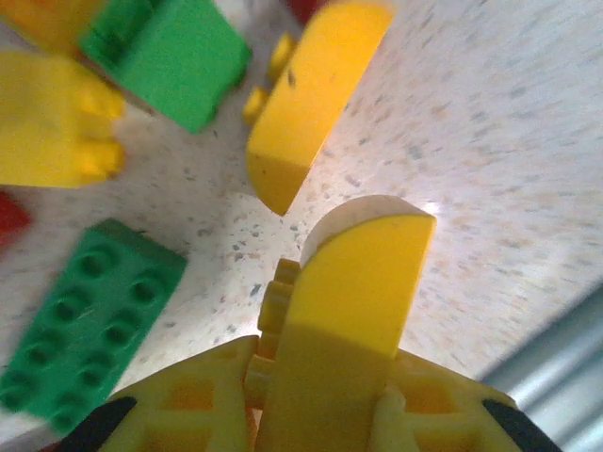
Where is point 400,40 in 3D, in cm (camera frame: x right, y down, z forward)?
(3.5, -6.6, 12.9)

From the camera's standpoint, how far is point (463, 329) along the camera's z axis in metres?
0.156

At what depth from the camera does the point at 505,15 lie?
133 mm

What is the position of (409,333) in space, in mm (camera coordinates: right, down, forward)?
(45, 45, 152)

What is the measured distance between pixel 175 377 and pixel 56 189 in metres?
0.087

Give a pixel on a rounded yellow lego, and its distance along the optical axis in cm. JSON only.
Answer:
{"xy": [363, 282], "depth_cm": 6.4}

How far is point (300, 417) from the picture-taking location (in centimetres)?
6.6

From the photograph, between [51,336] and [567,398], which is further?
[567,398]

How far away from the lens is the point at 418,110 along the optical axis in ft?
0.441

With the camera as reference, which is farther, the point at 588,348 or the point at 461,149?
the point at 588,348

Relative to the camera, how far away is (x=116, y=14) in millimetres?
97

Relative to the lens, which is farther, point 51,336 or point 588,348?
point 588,348

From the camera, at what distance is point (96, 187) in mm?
121

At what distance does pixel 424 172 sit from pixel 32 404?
6.02 inches

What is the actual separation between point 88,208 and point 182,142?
39 mm

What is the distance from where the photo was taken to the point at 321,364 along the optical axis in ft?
0.215

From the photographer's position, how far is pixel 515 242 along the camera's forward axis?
0.498ft

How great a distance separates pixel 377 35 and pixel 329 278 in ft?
0.231
